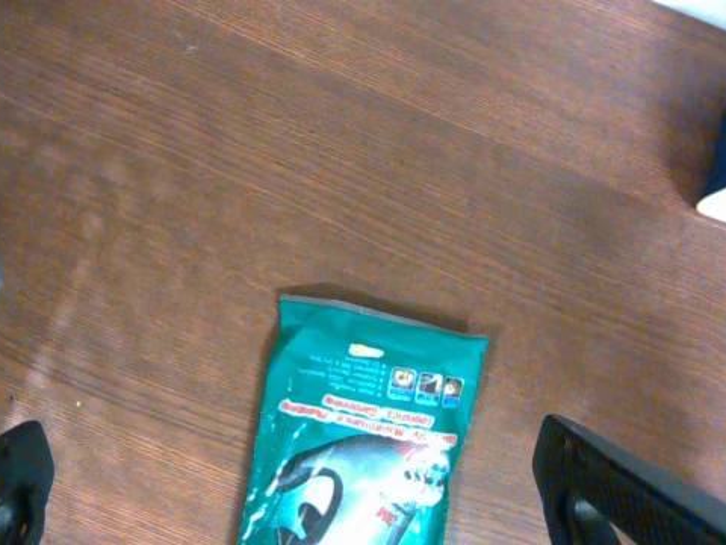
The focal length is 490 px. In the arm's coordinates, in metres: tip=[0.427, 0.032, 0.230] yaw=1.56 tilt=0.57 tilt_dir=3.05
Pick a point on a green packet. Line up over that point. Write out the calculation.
Green packet: at (374, 373)
Spot straight below the gripper: (277, 362)
Error right in the image ≈ 0.062 m
Error up in the image ≈ -0.006 m
Image right, in the arm's axes = (cos(yaw), sin(yaw)) = (cos(1.56), sin(1.56)) = (0.011, 1.000)
Image up, in the arm's axes = (-sin(yaw), cos(yaw)) = (-1.000, 0.011)
Move = error right × image right + error up × image up = 0.062 × (0.011, 1.000) + (-0.006) × (-1.000, 0.011) = (0.007, 0.062) m
Goal = tip + move = (0.427, 0.032) + (0.007, 0.062) = (0.434, 0.094) m
Length of the move = √(0.007² + 0.062²) = 0.062 m
Lined up already (within 0.02 m)? 0.062 ≥ 0.02, so no
